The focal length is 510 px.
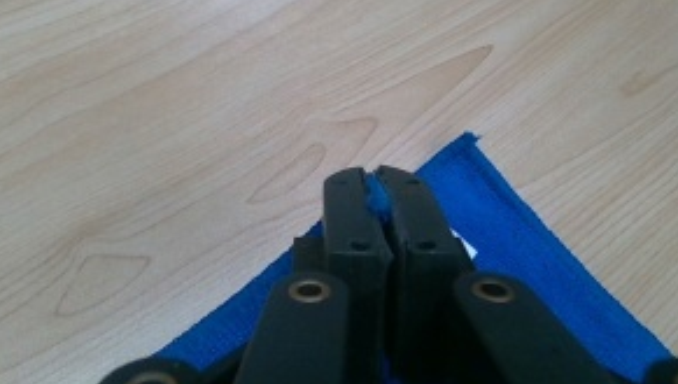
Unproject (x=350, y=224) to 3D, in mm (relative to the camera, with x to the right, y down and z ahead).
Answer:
(2, 6, 92)

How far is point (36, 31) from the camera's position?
0.191 metres

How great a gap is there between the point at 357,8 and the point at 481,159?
90mm

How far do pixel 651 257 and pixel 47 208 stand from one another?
0.217 m

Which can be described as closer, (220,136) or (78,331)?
(78,331)

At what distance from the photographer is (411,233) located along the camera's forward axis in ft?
0.286

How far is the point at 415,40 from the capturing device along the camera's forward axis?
224 mm

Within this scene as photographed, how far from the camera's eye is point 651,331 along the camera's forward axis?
7.14 inches

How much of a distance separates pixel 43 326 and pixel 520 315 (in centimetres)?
13.8

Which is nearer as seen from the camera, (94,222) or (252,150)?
(94,222)

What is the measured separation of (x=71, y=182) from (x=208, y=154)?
4.7cm

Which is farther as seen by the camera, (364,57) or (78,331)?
(364,57)

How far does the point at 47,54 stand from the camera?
0.188 metres

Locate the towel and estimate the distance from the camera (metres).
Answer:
(537,257), 0.184 metres

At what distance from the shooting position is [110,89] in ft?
0.610

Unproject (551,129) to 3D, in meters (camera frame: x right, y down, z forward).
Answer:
(0.089, -0.027, 0.215)

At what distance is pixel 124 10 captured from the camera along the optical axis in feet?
0.668

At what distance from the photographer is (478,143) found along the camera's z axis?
0.672 feet
